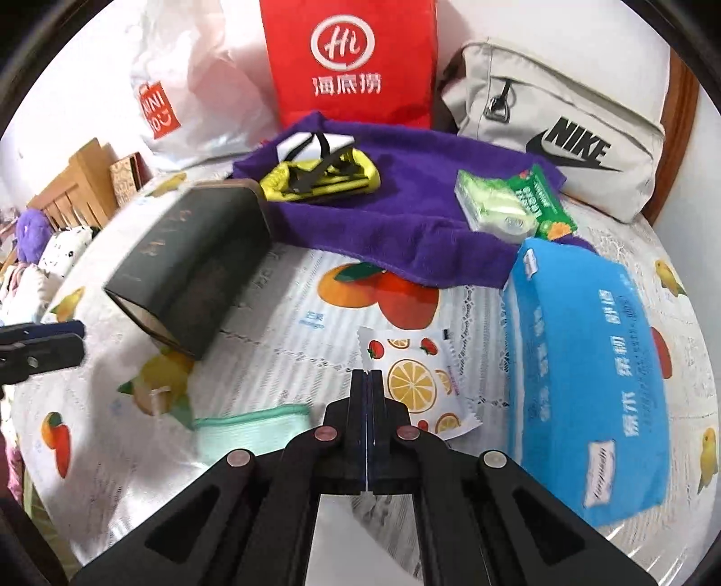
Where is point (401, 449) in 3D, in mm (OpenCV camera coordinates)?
(10, 42, 73)

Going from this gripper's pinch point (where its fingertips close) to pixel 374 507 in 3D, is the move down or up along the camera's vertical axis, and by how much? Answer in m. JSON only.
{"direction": "down", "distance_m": 0.063}

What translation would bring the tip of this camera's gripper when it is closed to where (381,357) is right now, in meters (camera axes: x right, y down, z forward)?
(0.008, -0.007, 0.027)

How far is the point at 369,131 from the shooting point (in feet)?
1.015

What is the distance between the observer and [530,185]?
9.22 inches

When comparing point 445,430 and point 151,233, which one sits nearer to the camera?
point 445,430

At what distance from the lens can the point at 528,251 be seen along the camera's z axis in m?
0.137

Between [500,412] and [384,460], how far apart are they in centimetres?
10.2

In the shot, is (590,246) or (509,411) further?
(590,246)

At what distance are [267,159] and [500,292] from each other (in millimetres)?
287

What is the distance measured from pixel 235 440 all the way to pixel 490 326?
172 mm

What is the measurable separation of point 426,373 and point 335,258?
0.365ft

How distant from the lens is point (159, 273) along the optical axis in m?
0.125

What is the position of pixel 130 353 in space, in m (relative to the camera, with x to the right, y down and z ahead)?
(-0.194, 0.038, 0.165)

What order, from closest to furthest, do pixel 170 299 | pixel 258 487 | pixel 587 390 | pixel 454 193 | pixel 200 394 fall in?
pixel 258 487 < pixel 587 390 < pixel 170 299 < pixel 200 394 < pixel 454 193

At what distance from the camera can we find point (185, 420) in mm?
137

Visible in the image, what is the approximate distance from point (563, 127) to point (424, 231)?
264 mm

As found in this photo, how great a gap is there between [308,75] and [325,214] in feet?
0.904

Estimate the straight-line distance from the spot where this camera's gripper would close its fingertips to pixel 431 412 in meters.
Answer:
0.039

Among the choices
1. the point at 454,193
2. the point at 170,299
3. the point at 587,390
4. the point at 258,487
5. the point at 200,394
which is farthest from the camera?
the point at 454,193

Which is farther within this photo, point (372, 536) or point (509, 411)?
point (509, 411)

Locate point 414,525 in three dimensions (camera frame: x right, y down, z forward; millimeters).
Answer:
(24, 108, 104)

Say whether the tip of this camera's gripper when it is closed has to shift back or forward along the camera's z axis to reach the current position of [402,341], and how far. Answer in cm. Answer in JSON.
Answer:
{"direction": "forward", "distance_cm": 3.4}

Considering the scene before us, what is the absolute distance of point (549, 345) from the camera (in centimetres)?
10.1

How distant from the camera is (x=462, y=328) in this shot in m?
0.171

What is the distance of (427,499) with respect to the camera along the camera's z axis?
0.052 metres

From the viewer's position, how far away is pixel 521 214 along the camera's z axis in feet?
0.599
